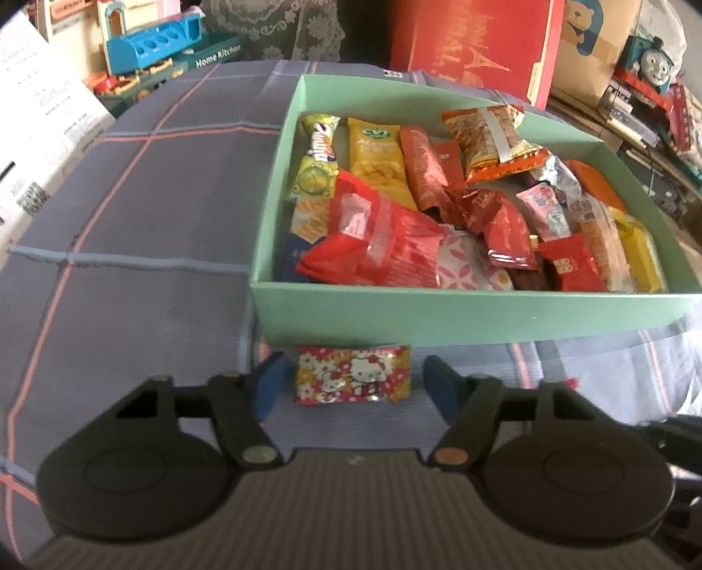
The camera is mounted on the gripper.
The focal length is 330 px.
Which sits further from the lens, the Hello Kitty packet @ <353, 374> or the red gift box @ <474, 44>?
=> the red gift box
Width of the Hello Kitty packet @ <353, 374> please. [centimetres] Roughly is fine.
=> 3 cm
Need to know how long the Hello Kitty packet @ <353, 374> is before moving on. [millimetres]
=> 57 mm
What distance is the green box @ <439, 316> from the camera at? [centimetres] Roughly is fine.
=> 15 cm
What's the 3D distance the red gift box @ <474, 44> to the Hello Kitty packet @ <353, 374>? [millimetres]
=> 650 mm
